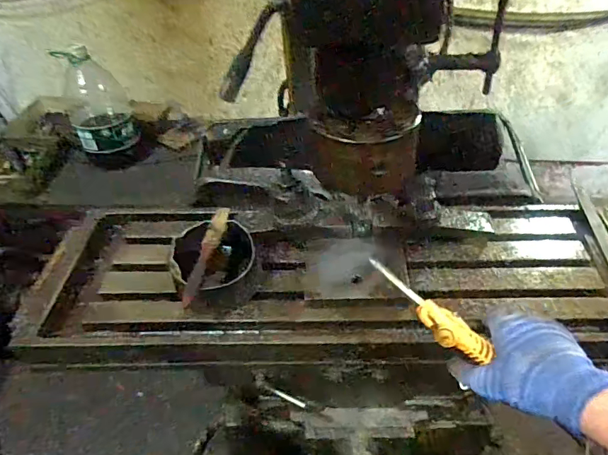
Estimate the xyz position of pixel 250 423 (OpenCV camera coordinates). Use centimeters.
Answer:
(-7.7, 28.7, 67.4)

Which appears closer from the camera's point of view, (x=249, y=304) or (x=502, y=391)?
(x=502, y=391)

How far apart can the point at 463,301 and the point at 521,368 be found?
0.623 ft

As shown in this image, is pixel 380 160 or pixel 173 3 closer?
pixel 380 160

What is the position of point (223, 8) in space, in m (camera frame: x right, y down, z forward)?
(-0.283, -0.785, 1.672)

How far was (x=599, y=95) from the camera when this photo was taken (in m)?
1.66

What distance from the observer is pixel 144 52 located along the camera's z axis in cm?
182.2

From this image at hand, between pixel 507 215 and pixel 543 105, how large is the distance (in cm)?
129.6

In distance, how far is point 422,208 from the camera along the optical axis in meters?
0.61

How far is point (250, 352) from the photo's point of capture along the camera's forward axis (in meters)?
0.70

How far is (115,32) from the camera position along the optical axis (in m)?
1.77

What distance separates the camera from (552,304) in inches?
21.81

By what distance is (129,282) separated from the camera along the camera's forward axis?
0.65 metres

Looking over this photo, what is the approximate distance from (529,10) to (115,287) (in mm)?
1519

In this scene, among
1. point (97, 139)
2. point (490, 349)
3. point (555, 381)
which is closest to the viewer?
point (555, 381)

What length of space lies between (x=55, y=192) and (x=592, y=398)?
175.9 centimetres

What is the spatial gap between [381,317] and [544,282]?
0.22 metres

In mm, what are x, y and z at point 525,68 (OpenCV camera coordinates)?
(815, -585, 1612)

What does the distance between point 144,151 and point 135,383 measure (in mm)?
1142

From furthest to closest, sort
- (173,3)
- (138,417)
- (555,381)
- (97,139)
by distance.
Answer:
(173,3) > (97,139) > (138,417) > (555,381)

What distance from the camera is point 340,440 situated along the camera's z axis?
0.63 m

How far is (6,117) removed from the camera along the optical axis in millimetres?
1932

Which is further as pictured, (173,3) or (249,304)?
(173,3)
